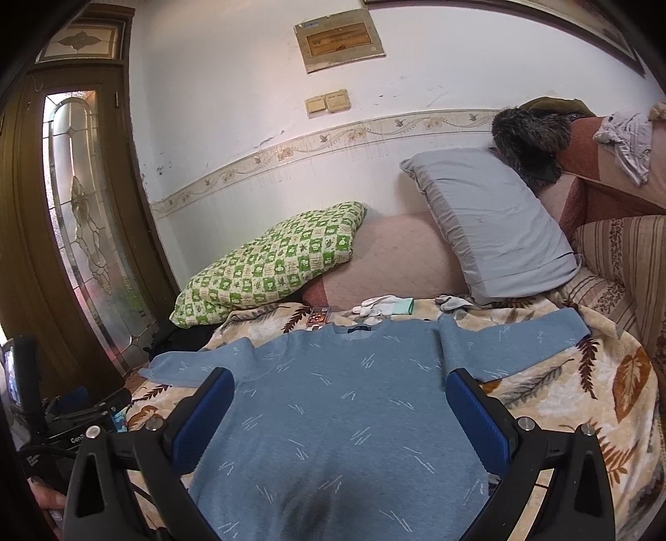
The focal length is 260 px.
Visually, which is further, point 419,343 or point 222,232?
point 222,232

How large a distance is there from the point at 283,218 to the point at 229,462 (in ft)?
3.114

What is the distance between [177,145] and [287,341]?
118.1 cm

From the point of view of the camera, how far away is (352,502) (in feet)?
0.864

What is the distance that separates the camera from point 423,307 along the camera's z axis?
682 mm

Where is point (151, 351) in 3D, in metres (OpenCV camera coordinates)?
(-0.660, 0.207, 0.712)

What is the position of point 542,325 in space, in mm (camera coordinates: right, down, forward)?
(490, 79, 462)

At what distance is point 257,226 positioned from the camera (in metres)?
1.105

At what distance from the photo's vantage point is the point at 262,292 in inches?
29.50

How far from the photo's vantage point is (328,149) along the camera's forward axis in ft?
2.945

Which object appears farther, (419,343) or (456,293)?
(456,293)

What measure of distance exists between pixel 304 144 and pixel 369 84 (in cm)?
36.8

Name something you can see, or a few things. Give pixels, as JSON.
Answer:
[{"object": "leaf-print blanket", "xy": [604, 400]}]

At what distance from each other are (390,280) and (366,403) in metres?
0.397

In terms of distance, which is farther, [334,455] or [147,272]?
[147,272]

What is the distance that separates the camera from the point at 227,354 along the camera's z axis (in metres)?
0.636

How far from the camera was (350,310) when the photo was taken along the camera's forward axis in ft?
2.563

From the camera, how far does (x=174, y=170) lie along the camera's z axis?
1045 mm
